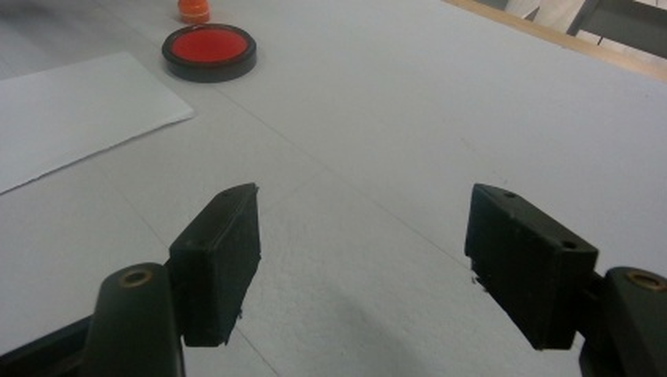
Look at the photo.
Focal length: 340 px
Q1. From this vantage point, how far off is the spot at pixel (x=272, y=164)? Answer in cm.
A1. It's roughly 19.7 cm from the lens.

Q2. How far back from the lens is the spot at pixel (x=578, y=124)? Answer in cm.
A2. It's about 25.0 cm away.

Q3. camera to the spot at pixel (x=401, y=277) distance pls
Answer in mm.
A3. About 157 mm from the camera.

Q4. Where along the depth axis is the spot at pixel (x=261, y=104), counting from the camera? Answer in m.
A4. Maybe 0.234 m.

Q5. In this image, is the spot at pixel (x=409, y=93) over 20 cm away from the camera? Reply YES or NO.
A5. YES

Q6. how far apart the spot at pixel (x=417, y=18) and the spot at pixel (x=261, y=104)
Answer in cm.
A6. Just about 21.6 cm.

